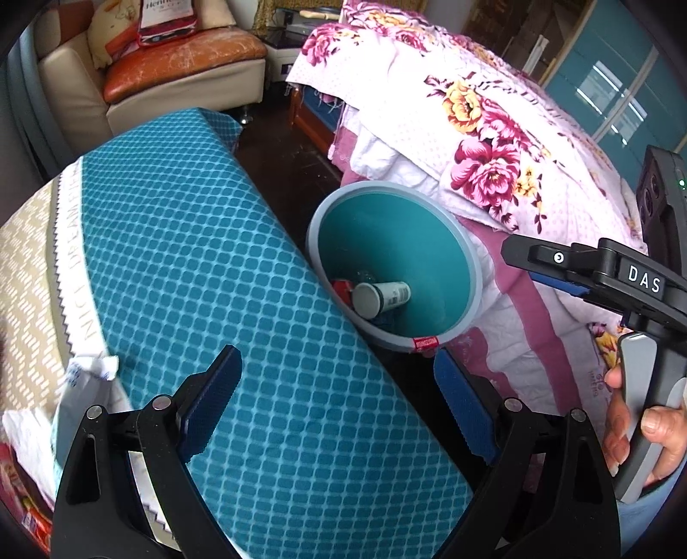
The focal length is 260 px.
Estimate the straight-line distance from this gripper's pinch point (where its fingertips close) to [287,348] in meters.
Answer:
0.065

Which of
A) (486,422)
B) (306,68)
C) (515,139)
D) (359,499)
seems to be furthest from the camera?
(306,68)

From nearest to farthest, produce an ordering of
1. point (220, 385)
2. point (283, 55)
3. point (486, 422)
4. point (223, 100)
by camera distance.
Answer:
point (486, 422), point (220, 385), point (223, 100), point (283, 55)

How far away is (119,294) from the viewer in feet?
0.550

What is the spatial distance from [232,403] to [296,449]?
0.177 feet

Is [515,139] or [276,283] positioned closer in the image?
[276,283]

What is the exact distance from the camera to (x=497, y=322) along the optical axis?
43.6 cm

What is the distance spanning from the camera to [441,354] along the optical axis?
105mm

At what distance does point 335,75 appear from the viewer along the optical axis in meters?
0.456

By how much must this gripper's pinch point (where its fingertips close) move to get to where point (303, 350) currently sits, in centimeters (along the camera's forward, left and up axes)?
(5.5, 2.3, -1.6)

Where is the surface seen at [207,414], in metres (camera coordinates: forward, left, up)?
(0.074, 0.044, -0.046)

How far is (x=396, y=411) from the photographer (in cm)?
17.8

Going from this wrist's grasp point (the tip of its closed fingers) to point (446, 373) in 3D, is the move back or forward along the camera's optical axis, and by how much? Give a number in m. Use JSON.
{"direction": "back", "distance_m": 0.032}

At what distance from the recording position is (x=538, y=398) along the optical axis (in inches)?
14.82

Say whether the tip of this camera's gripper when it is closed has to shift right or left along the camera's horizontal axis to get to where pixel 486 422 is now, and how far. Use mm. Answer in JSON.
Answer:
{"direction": "right", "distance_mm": 46}

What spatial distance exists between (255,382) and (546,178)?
1.434ft

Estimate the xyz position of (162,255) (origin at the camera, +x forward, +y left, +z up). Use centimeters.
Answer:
(19.1, 14.9, 2.1)

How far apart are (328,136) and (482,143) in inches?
19.22

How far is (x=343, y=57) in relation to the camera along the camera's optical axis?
16.51 inches

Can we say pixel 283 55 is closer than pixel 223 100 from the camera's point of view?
No

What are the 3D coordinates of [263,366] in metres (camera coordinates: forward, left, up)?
(0.175, 0.051, -0.061)

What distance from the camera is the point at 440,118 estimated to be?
0.345 meters

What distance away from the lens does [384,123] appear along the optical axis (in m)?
0.410

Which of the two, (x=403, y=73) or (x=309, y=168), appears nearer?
(x=403, y=73)

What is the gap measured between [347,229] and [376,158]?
17.6 cm

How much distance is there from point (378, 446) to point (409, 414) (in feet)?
0.114

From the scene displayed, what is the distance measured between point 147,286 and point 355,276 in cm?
38.8
